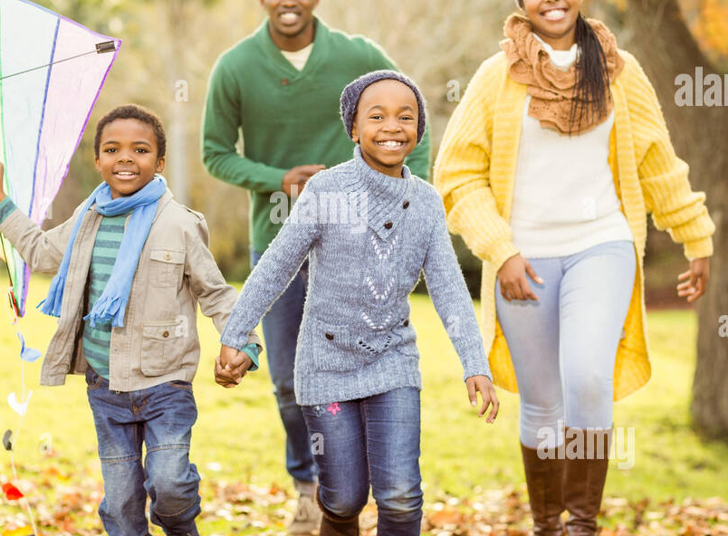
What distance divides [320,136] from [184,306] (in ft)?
4.36

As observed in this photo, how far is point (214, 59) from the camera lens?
2369 cm

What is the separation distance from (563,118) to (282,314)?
1.52 meters

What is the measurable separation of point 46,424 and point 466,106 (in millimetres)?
5708

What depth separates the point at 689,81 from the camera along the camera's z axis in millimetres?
8726

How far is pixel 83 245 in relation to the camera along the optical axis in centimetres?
389

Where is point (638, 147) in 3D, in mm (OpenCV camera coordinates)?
(1062, -468, 4457)

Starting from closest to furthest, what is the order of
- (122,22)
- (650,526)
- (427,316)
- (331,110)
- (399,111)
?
(399,111), (331,110), (650,526), (427,316), (122,22)

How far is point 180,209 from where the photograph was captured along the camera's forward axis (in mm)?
3979

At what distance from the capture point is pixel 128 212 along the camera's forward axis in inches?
154

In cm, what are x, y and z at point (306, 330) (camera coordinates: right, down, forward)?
(-20, 21, 389)

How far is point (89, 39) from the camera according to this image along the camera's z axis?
4.24 meters

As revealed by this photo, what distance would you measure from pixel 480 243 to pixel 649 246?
24188mm

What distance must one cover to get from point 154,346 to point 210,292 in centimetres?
28

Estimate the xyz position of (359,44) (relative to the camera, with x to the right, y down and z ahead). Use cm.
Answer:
(-2, -99, 503)

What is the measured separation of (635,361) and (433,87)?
57.5ft

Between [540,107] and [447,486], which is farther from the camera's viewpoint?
[447,486]

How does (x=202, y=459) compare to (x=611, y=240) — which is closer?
(x=611, y=240)

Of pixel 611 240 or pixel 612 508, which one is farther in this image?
pixel 612 508

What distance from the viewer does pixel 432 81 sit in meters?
21.5

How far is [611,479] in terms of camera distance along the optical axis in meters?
8.35

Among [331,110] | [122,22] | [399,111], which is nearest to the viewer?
[399,111]

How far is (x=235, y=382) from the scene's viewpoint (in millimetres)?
3600
